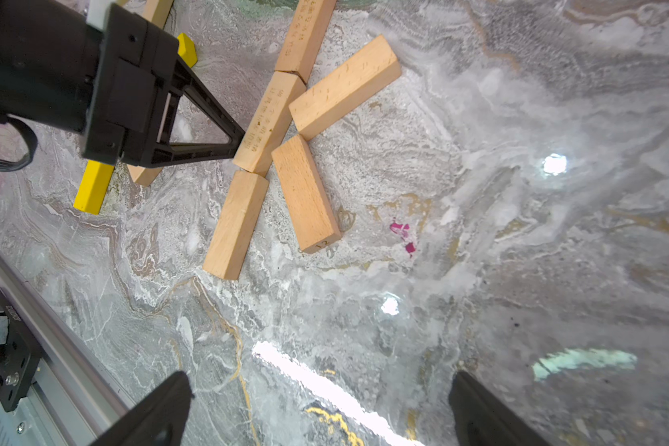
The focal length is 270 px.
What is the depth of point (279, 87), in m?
0.20
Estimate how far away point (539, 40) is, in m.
0.14
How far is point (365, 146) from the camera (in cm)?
18.0
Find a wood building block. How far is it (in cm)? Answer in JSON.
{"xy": [240, 210], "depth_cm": 19.8}
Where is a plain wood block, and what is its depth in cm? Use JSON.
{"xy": [312, 15], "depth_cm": 20.3}
